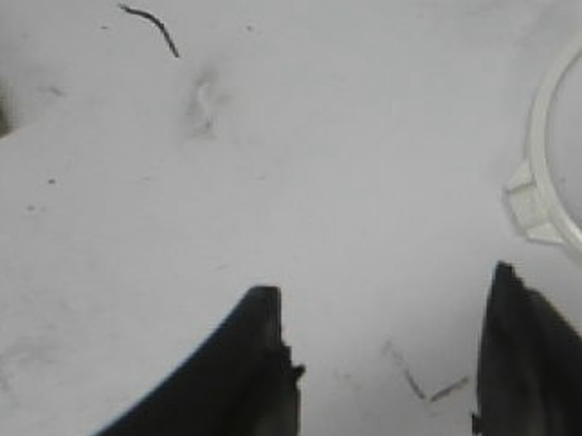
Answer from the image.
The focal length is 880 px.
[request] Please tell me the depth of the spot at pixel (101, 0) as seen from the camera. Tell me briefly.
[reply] Close to 37.9cm.
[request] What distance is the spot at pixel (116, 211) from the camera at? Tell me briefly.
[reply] I'd estimate 36.6cm.
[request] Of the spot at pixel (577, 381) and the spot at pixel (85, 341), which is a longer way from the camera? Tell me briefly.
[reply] The more distant is the spot at pixel (85, 341).
